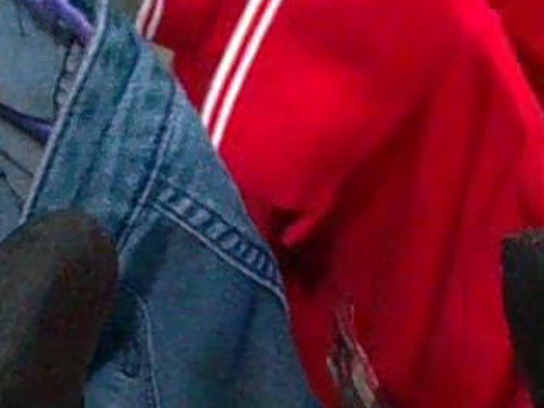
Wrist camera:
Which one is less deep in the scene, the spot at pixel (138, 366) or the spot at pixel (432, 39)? the spot at pixel (432, 39)
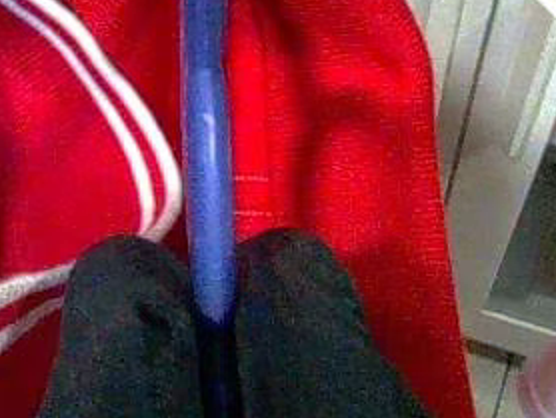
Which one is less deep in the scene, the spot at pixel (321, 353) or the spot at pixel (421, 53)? the spot at pixel (321, 353)
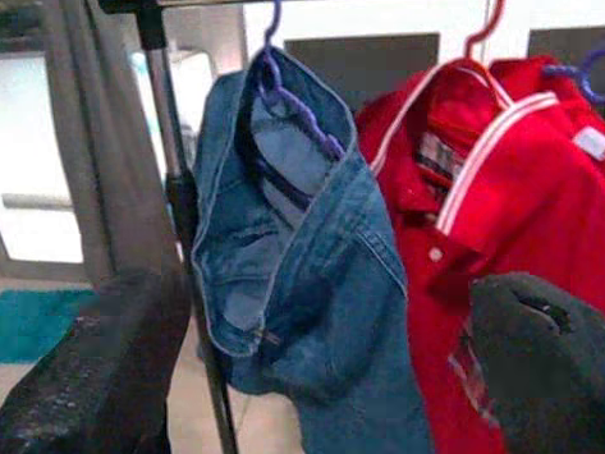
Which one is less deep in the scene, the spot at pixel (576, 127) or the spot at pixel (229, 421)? the spot at pixel (576, 127)
